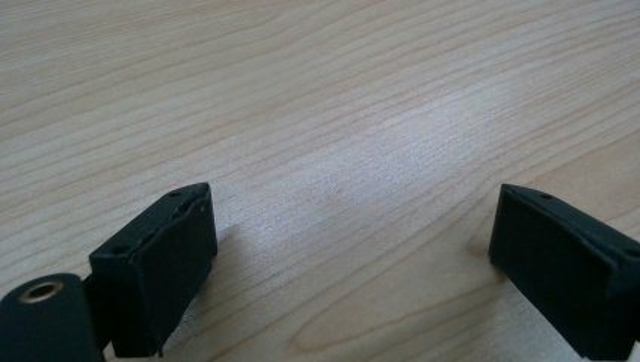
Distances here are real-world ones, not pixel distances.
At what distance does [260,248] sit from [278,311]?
0.065ft

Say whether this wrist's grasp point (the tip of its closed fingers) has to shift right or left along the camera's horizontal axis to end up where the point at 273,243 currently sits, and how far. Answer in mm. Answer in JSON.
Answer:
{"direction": "left", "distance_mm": 24}

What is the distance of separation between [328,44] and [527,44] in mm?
88

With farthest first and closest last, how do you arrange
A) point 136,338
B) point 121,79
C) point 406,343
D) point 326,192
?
point 121,79 → point 326,192 → point 406,343 → point 136,338

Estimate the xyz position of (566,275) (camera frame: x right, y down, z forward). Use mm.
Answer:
(50, 19, 66)

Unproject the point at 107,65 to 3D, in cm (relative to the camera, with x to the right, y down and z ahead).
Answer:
(-9.0, -4.9, 13.8)

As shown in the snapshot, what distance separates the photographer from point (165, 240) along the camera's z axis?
0.218 ft

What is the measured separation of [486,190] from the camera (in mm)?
111

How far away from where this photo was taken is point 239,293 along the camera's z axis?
3.80 inches

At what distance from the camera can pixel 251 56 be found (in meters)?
0.14

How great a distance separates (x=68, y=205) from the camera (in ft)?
0.36

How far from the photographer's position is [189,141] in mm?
121

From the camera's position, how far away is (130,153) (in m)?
0.12

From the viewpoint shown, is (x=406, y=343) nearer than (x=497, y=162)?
Yes

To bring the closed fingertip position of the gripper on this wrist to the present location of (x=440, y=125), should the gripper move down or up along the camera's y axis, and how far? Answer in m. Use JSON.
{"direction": "up", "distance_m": 0.028}

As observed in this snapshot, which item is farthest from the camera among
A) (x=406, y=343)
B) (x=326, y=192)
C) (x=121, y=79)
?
(x=121, y=79)

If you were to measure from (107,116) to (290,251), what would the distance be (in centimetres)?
9.0

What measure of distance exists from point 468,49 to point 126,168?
0.481 ft

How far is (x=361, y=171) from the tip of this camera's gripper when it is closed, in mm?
12

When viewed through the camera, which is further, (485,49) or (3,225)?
(485,49)

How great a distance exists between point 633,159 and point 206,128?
15.5 centimetres

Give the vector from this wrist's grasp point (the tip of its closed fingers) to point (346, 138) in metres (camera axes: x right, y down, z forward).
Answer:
(0.000, -0.023, 0.007)

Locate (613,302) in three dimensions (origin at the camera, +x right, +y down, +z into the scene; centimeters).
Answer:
(5.1, 2.1, 5.7)

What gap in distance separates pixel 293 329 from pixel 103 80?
0.409 ft

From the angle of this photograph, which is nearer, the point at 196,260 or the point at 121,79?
the point at 196,260

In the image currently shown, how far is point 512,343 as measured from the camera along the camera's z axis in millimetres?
90

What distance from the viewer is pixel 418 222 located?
10.6cm
